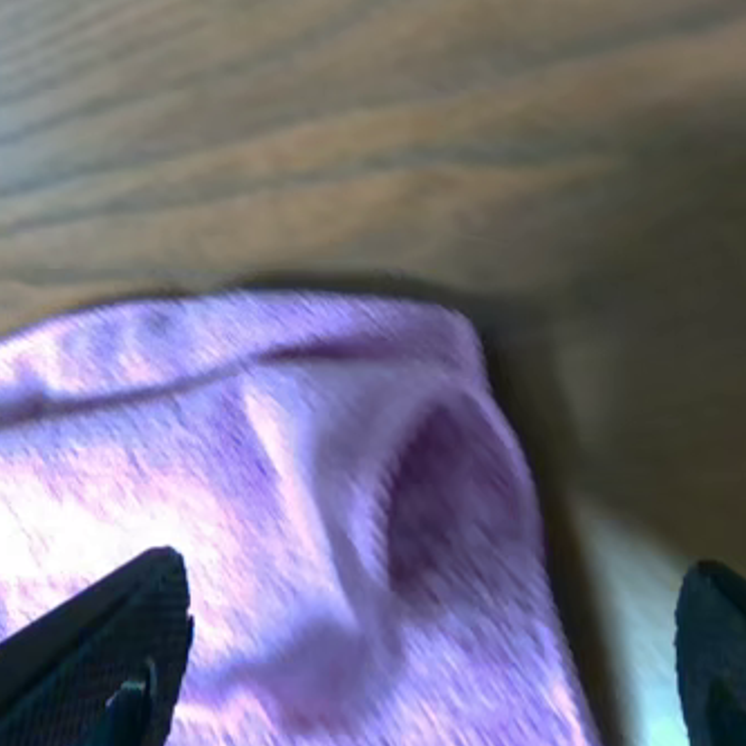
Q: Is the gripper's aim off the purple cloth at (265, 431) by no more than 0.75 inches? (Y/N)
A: N
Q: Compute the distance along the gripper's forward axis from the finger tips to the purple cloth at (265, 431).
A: That'd be 4.7 centimetres.
